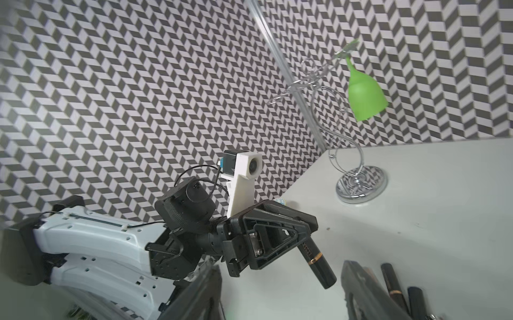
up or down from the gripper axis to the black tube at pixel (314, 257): down
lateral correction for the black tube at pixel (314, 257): right
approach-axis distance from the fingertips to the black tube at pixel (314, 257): 7.2 cm
